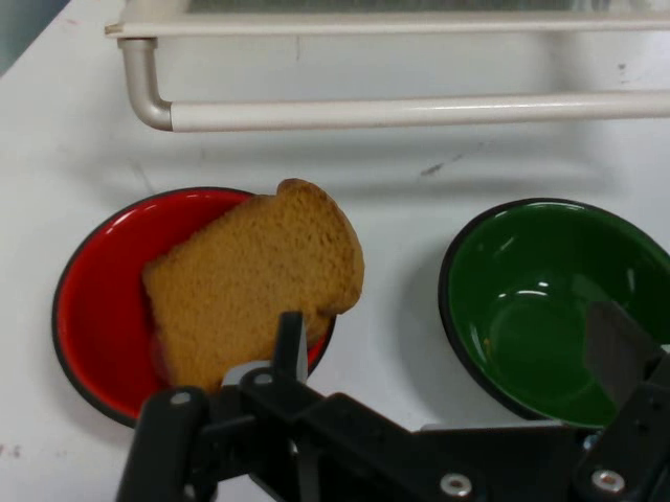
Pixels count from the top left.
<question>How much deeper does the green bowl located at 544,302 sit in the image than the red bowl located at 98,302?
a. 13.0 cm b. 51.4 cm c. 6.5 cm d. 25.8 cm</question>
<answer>c</answer>
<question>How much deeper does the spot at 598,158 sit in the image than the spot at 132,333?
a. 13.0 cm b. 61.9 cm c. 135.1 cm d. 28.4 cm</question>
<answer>a</answer>
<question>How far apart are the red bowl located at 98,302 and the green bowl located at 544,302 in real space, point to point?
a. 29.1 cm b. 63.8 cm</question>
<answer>a</answer>
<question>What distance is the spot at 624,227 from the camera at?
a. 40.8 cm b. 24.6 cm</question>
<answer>a</answer>
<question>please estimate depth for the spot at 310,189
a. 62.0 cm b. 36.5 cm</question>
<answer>b</answer>
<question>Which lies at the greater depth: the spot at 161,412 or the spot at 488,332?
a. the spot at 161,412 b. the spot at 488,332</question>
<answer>b</answer>
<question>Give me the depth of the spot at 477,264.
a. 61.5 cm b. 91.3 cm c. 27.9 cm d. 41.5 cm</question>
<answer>d</answer>
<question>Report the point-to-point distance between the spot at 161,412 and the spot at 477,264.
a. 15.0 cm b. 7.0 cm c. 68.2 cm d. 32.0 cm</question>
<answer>d</answer>
